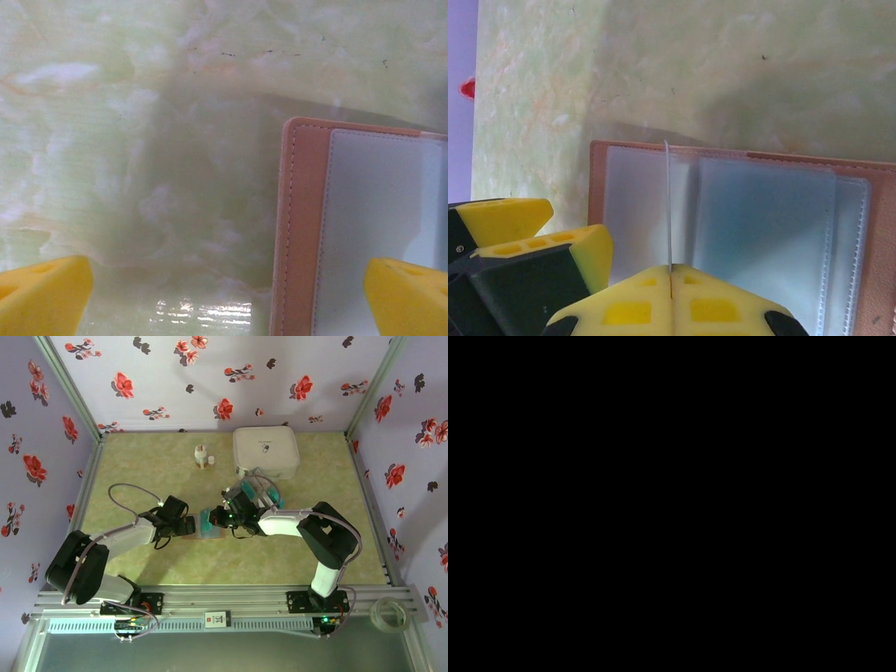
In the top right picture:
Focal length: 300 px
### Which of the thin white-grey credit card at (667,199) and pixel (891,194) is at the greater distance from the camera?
the thin white-grey credit card at (667,199)

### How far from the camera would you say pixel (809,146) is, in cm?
11.4 centimetres

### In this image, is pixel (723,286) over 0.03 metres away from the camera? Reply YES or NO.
YES

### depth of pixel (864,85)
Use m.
0.102 metres

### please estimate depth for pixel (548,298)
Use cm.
12.0 centimetres

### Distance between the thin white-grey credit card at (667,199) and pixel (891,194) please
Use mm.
95 millimetres

